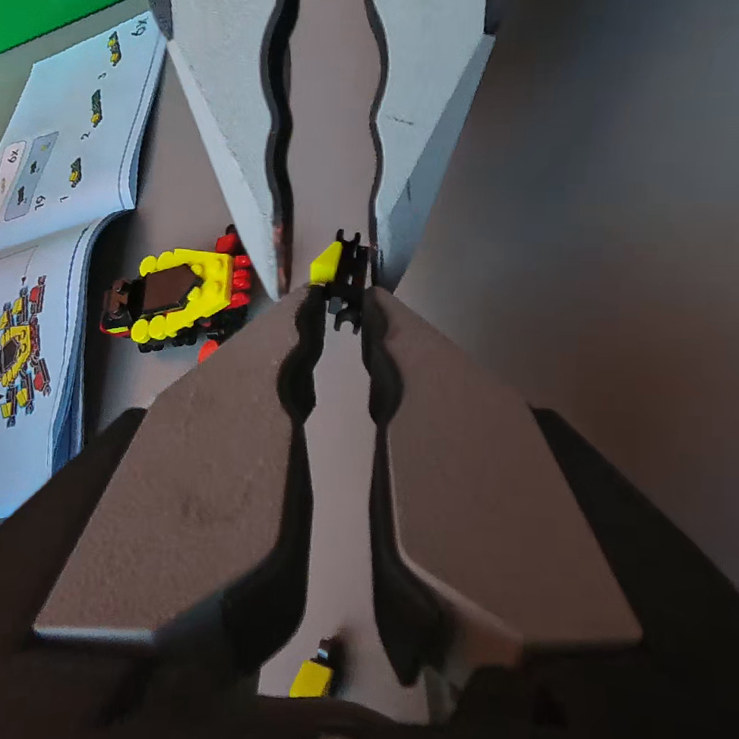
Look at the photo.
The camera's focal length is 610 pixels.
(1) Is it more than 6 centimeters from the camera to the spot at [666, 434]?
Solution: Yes
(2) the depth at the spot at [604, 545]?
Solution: 7.6 centimeters
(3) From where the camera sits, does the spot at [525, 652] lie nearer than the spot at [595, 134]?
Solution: Yes
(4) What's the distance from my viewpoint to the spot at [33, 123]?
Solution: 31.7 centimeters
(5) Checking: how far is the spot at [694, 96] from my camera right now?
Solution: 17.9 centimeters
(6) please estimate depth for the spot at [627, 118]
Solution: 18.5 centimeters
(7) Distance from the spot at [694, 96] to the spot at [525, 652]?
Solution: 17.5 centimeters
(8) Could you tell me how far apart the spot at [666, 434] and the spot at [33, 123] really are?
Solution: 33.7 centimeters
